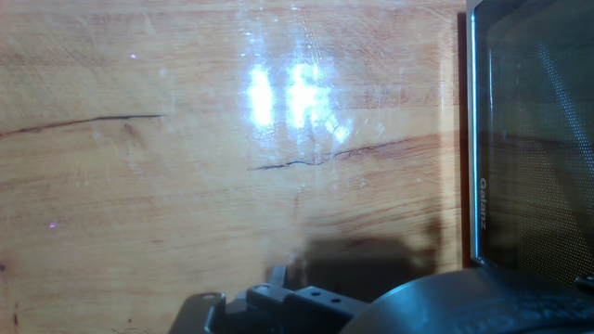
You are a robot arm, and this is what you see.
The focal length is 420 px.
From the lens, the surface at <488, 145> is about 38 cm away.
The photo places the surface at <366, 45> at a depth of 42 cm.
The range from the camera to the surface at <444, 69> is 42 cm.
The camera is separated from the surface at <426, 269> by 43 cm.
